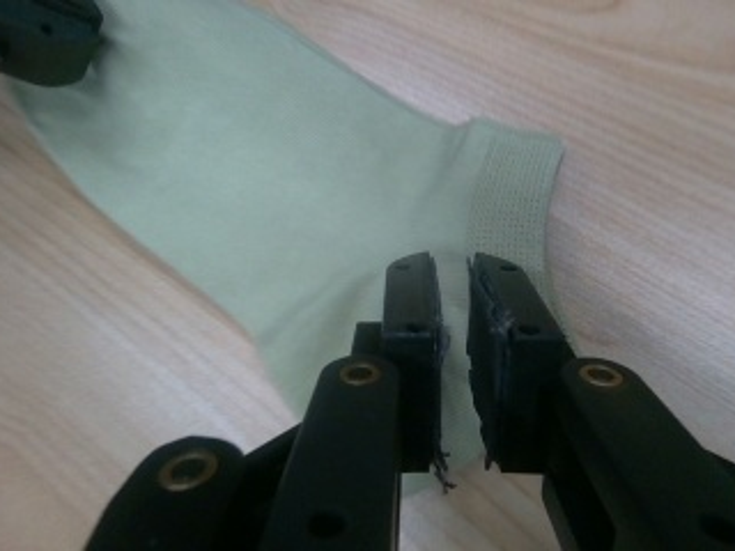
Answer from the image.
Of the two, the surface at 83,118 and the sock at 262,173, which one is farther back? the surface at 83,118
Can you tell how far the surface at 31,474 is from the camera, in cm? roughly 14.9 centimeters
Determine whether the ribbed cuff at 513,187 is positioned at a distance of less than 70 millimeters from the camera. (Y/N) N
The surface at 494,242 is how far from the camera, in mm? roughly 122 millimeters
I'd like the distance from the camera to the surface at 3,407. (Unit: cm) roughly 15.5 centimeters
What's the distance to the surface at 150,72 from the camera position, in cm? roughly 16.8 centimeters
